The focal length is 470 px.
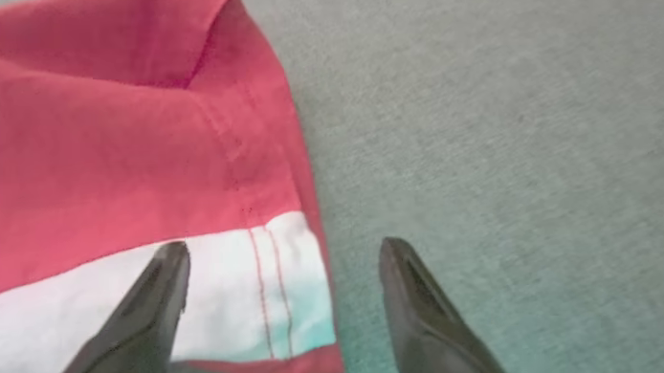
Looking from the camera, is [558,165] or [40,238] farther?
[558,165]

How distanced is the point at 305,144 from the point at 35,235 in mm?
92

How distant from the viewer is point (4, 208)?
14.0 cm

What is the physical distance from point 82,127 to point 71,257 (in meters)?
0.041

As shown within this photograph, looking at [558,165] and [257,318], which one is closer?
[257,318]

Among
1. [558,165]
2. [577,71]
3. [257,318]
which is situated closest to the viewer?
[257,318]

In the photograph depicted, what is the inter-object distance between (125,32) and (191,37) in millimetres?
22

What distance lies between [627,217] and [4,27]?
0.655 ft

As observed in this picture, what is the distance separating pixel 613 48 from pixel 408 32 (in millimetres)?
80

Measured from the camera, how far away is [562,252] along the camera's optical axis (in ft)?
0.466

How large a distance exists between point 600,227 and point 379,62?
3.94 inches

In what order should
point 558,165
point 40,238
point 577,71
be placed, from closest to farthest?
1. point 40,238
2. point 558,165
3. point 577,71

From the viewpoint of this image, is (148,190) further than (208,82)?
No

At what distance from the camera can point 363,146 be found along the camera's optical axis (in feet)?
0.553

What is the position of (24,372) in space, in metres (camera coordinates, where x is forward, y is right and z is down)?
(0.107, -0.077, 0.047)

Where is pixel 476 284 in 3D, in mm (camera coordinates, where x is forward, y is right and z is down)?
(135, 40, 28)

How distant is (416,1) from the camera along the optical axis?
0.225 m

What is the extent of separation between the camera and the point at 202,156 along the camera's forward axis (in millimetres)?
146

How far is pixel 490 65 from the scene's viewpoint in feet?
0.635

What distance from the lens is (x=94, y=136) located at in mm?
143

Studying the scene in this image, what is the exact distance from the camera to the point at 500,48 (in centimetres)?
20.0

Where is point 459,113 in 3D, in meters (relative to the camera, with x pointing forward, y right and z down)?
(0.178, 0.045, -0.026)

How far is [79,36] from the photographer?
0.151 m
